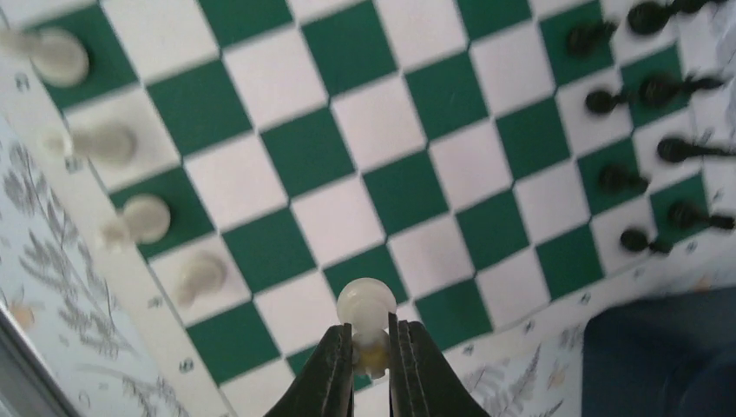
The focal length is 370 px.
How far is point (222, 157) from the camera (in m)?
0.174
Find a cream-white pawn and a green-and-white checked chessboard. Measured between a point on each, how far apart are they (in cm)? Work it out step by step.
Cream-white pawn: at (55, 51), depth ≈ 15.2 cm
Green-and-white checked chessboard: at (374, 143), depth ≈ 18.3 cm
Difference across the image ≈ 13.6 cm
Depth difference = 18.3 - 15.2 = 3.1 cm
Distance = √(difference across the image² + depth difference²) = √(13.6² + 3.1²) = 13.9 cm
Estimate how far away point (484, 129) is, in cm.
19.0
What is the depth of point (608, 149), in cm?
20.3
